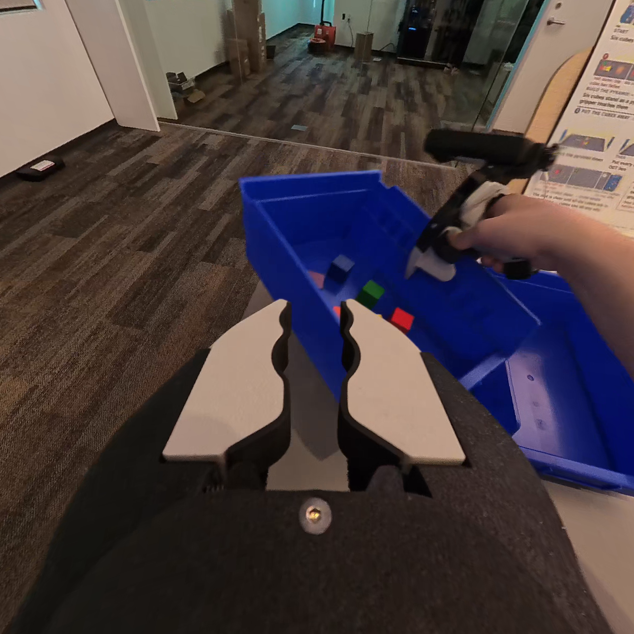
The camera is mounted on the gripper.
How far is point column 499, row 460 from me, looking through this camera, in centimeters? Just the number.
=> 6.2
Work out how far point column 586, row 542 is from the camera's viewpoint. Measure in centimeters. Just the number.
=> 31.8
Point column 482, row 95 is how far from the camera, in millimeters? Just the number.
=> 3888
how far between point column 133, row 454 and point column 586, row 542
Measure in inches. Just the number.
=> 19.4
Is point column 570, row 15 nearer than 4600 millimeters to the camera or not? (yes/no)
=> yes
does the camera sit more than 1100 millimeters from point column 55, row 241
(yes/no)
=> yes
